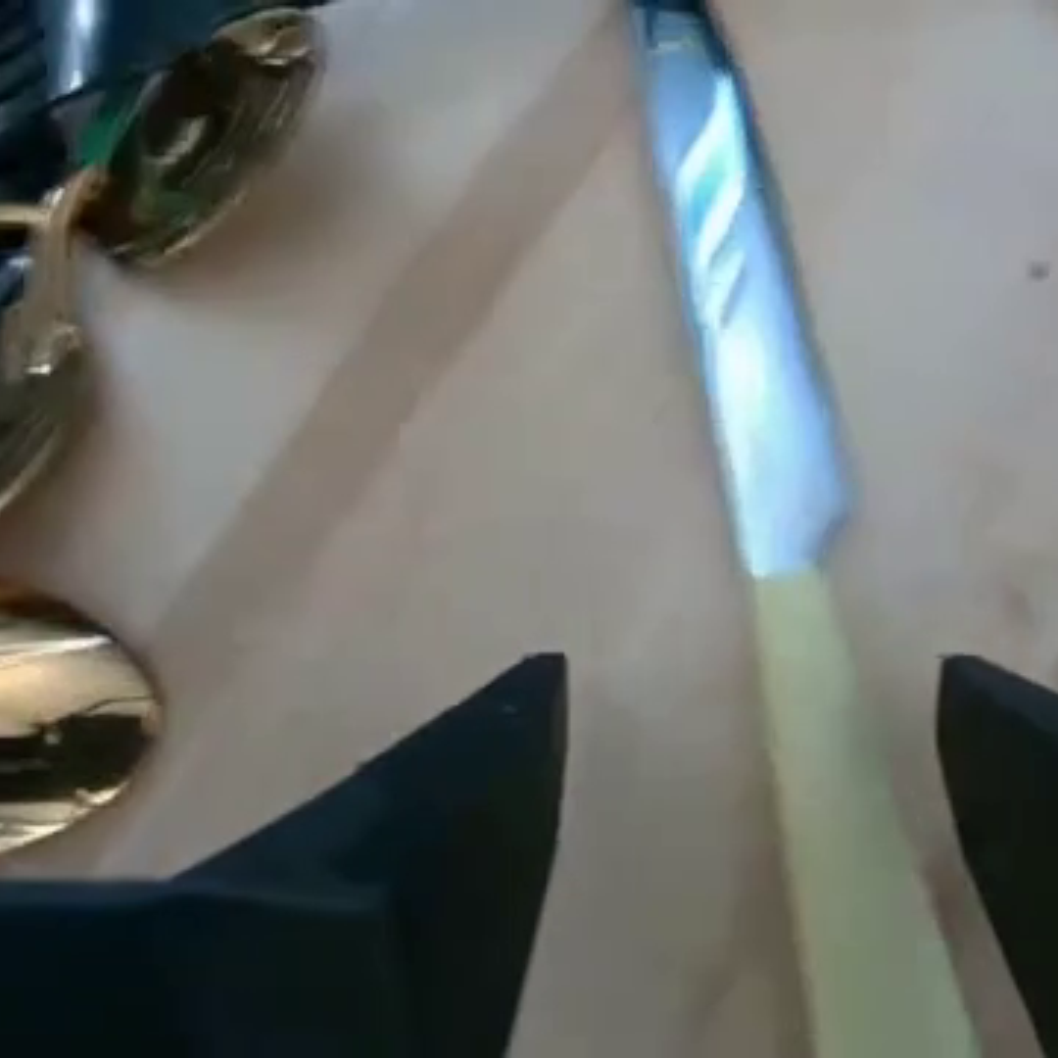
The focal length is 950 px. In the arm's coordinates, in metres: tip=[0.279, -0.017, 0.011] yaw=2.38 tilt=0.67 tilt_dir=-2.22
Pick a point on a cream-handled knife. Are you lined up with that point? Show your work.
Cream-handled knife: at (768, 559)
Going straight down, the gripper lands at: (732, 721)
Error right in the picture: about 0.005 m
Error up in the picture: about 0.022 m
Picture right, in the arm's axes = (cos(yaw), sin(yaw)) = (cos(2.38), sin(2.38)) = (-0.724, 0.690)
Picture up, in the arm's axes = (-sin(yaw), cos(yaw)) = (-0.690, -0.724)
Move = error right * picture right + error up * picture up = 0.005 * (-0.724, 0.690) + 0.022 * (-0.690, -0.724) = (-0.019, -0.012) m
New position = tip + move = (0.279, -0.017) + (-0.019, -0.012) = (0.260, -0.029) m
Distance to move = sqrt((-0.019)^2 + (-0.012)^2) = 0.022 m
Lined up (within 0.02 m)? 0.022 >= 0.02, so no
